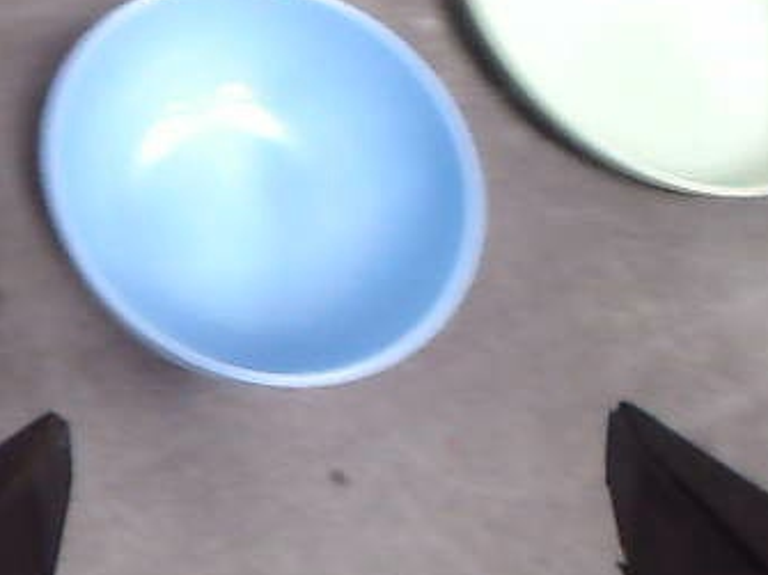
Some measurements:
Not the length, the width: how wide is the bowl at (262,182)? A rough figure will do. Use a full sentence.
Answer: For the bowl at (262,182), the width is 6 inches.
